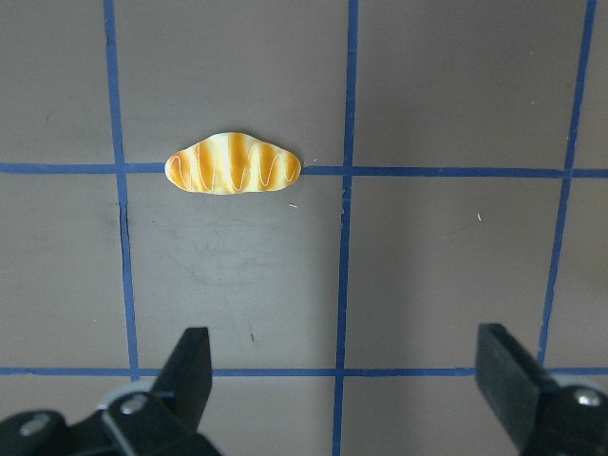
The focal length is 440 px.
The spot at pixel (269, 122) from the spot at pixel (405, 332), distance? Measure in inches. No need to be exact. 11 in
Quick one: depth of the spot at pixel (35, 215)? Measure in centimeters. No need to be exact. 47 cm
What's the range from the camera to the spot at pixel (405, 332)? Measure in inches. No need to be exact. 20 in
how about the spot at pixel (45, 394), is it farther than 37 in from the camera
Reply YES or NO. NO
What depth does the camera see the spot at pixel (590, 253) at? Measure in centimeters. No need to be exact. 50 cm
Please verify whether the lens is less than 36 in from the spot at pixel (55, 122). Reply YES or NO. YES
